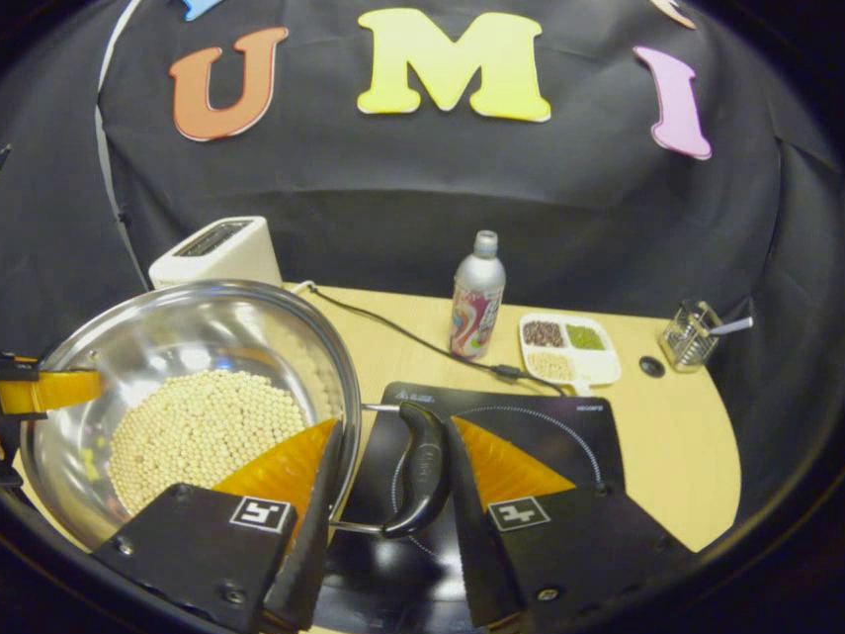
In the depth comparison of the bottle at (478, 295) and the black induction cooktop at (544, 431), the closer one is the black induction cooktop.
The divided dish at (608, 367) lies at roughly 38.2 cm from the camera.
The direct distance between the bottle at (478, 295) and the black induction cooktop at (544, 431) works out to 19.9 cm.
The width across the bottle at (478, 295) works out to 6.5 cm.
